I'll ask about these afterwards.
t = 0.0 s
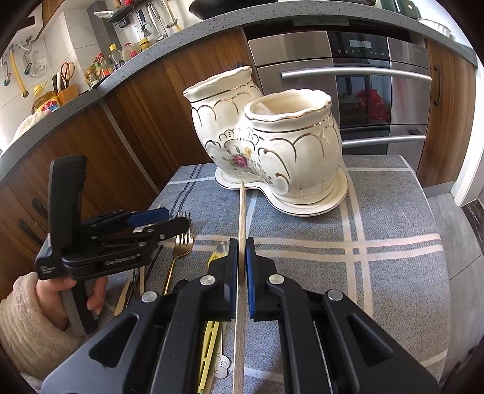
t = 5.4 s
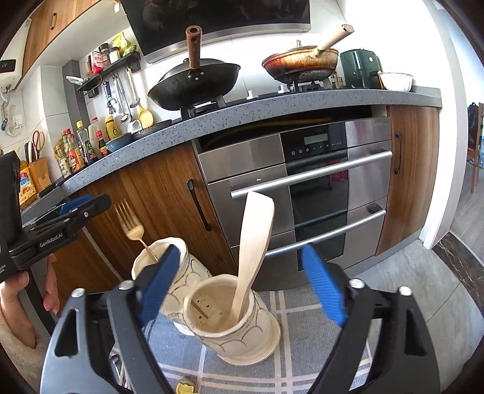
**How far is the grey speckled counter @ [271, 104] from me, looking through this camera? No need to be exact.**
35 centimeters

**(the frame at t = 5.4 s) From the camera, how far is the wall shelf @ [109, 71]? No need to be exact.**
62 centimeters

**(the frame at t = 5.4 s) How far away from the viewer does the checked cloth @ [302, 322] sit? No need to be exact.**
22 centimeters

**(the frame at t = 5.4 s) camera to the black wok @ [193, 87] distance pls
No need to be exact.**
49 centimeters

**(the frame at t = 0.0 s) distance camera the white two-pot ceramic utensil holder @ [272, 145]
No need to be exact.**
14 centimeters

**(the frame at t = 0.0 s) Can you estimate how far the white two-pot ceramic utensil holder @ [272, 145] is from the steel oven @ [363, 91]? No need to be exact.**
46 centimeters

